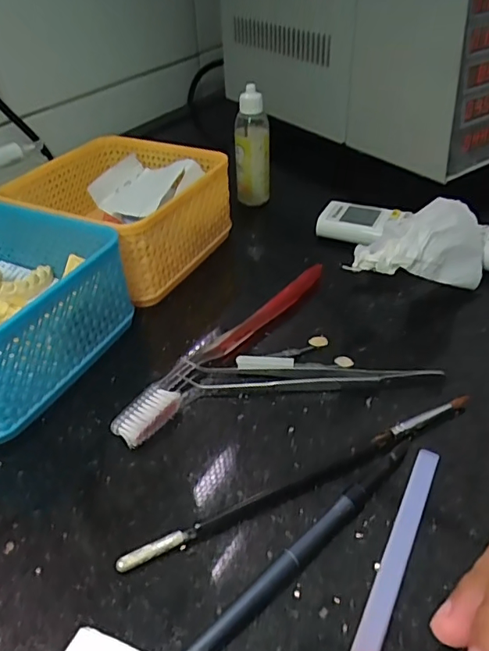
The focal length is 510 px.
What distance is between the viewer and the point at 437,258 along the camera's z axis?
364 millimetres

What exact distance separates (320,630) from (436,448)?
10.3 centimetres

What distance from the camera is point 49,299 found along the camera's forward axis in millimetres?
266

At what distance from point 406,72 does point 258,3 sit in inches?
6.74

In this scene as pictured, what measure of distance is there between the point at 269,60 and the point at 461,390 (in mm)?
469

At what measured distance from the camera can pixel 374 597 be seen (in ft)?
0.656

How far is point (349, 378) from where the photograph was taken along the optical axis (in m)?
0.284

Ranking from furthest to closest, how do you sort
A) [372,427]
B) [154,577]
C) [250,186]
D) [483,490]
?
1. [250,186]
2. [372,427]
3. [483,490]
4. [154,577]

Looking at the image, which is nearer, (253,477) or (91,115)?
(253,477)

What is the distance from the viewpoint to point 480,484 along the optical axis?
0.238 metres

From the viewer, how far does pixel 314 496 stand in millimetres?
238

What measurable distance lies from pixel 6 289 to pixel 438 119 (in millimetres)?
570

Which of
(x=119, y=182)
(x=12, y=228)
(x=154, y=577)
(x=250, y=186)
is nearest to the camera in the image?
(x=154, y=577)

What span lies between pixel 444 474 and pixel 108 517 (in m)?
0.157

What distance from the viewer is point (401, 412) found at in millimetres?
271

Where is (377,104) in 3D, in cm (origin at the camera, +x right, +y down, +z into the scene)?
(15.4, -25.5, 59.3)

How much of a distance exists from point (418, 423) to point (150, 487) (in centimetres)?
13.7

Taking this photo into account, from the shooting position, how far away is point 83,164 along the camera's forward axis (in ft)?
1.404

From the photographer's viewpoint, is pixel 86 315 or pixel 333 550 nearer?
pixel 333 550

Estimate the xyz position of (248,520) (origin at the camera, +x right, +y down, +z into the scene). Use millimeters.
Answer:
(2, 87, 229)

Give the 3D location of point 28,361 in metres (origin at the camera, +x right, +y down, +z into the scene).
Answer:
(-0.111, 0.019, 0.264)

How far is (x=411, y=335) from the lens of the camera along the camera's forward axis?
1.064 feet

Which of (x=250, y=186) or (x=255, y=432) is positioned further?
(x=250, y=186)
